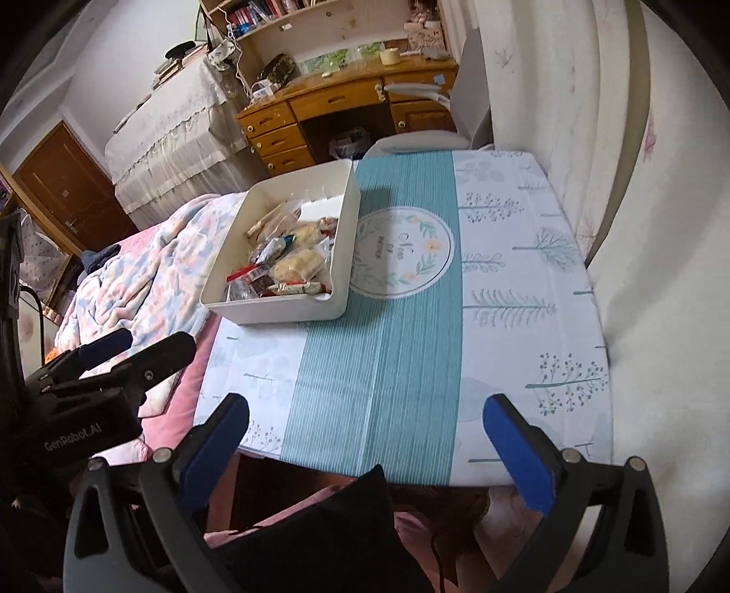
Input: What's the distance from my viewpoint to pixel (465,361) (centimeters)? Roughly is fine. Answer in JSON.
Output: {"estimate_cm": 35}
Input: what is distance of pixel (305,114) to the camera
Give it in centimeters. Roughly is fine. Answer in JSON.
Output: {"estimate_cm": 115}
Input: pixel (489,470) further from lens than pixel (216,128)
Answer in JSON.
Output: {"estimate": false}
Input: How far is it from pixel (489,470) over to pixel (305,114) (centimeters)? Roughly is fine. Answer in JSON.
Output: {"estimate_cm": 158}
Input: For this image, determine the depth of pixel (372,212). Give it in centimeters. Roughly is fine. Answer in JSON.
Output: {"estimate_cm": 52}
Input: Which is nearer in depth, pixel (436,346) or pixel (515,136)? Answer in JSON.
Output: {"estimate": "pixel (436,346)"}
